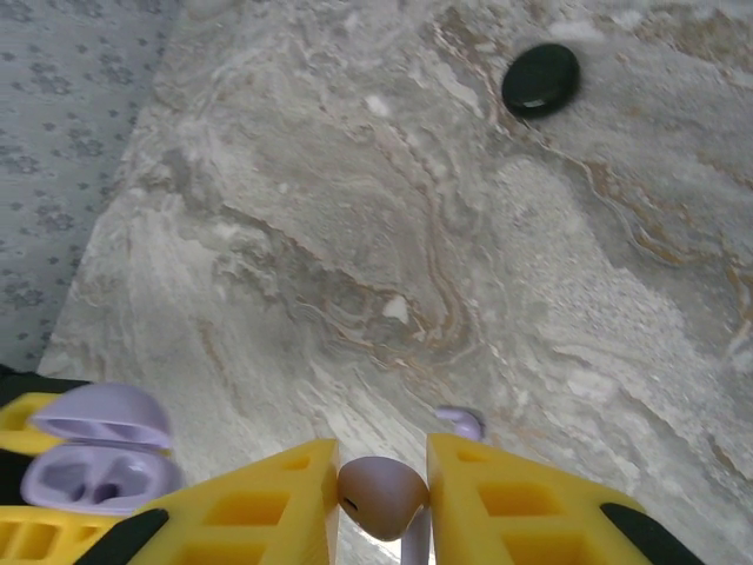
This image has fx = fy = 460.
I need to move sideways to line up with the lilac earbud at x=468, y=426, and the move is 5.2 centimeters to the right.
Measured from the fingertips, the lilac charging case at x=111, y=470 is 11.3 centimeters away.
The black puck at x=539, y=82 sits 27.0 centimeters from the gripper's fingertips.
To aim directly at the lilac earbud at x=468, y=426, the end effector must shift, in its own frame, down.
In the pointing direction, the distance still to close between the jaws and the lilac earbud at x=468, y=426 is 13.4 centimeters.
